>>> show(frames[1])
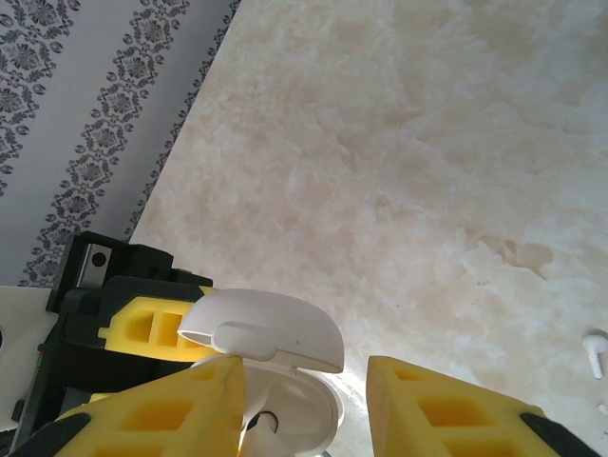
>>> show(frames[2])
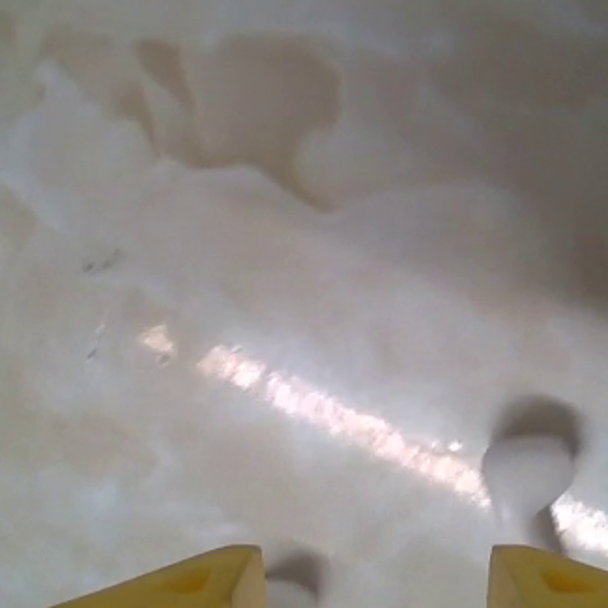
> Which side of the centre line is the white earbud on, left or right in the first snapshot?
right
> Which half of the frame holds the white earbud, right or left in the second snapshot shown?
right
